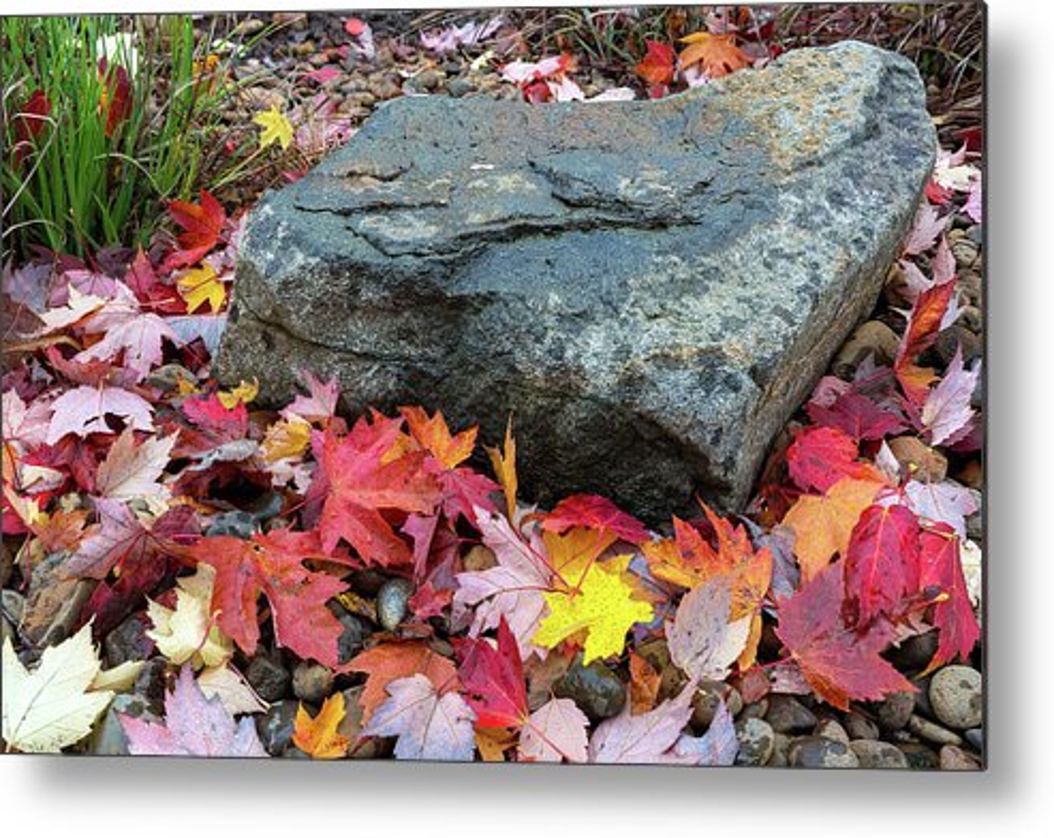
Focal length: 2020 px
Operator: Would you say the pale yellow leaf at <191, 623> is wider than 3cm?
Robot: yes
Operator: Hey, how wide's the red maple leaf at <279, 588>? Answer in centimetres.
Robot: approx. 9.6cm
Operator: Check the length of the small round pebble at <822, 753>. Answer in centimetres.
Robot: approx. 3.7cm
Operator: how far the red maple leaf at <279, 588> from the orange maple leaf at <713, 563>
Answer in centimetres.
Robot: approx. 24.6cm
